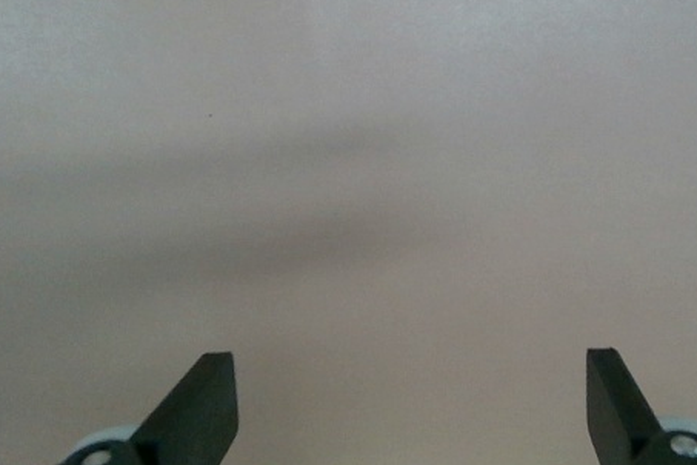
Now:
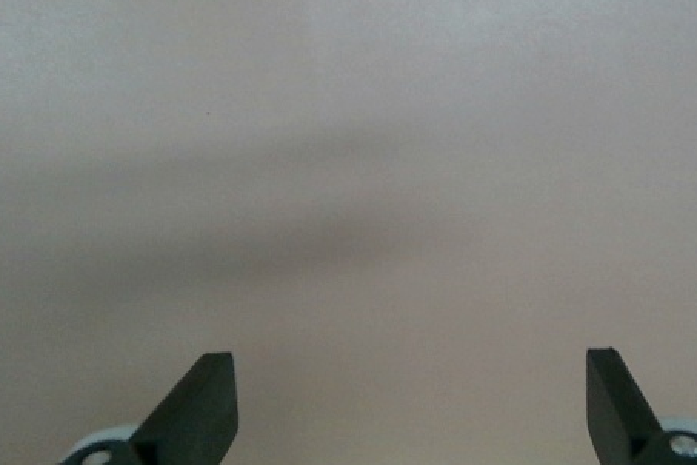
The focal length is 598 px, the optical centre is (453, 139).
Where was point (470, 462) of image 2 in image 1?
[470, 463]
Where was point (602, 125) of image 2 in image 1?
[603, 127]
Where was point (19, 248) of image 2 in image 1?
[21, 249]
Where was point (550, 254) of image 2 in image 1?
[550, 256]
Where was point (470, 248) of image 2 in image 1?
[470, 249]
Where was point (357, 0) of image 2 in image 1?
[359, 2]
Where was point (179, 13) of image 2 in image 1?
[181, 14]
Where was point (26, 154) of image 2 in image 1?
[29, 155]
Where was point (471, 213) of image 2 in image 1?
[472, 214]
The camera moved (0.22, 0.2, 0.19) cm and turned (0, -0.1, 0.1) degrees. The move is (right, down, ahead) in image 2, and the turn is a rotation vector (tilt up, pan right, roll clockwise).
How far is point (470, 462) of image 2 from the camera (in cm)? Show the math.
Same point in image 1: (470, 463)
Lens distortion: small
With the camera's turn undone = (470, 463) rotated by (0, 0.1, -0.1) degrees = (472, 463)
Disparity in x = 472 - 470 = 2 px, too small to triangulate
Depth ~ 66.4 cm
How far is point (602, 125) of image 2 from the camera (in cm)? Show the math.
Same point in image 1: (603, 127)
Lens distortion: small
With the camera's turn undone = (603, 127) rotated by (0, 0.1, -0.1) degrees = (604, 127)
Disparity in x = 604 - 602 = 2 px, too small to triangulate
Depth ~ 61.5 cm
